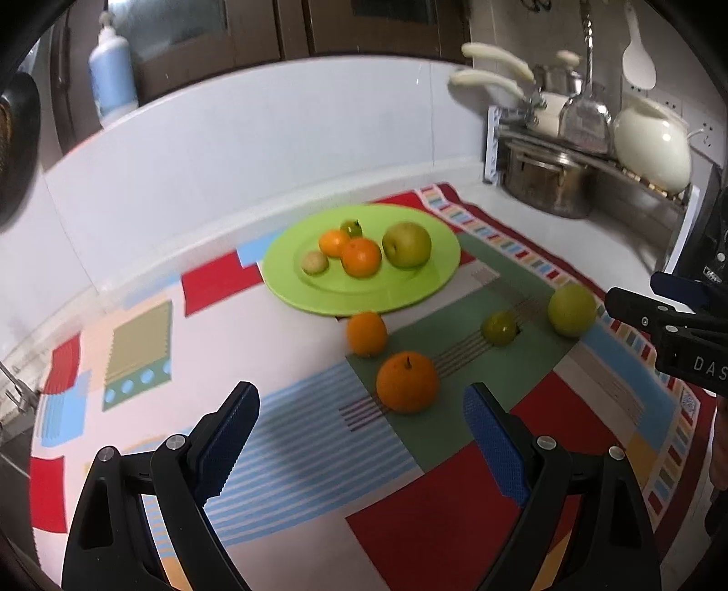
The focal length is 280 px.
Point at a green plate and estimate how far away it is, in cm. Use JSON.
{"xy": [332, 292], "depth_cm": 27.0}
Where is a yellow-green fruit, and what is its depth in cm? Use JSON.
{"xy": [572, 306], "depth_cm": 18.5}
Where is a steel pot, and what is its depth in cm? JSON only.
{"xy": [542, 177], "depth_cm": 35.5}
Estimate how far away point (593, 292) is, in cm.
24.1
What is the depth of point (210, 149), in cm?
26.8
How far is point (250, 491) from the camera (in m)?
0.144
